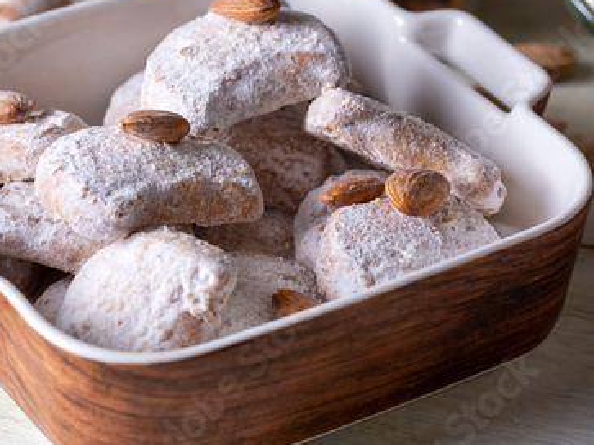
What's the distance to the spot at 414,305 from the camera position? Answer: Somewhere near 17.1 in.
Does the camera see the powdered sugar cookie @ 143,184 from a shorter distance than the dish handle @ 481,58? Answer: Yep.
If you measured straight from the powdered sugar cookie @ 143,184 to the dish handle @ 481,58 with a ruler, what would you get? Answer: I'd say 5.9 in.
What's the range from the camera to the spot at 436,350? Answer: Roughly 17.8 in from the viewpoint.
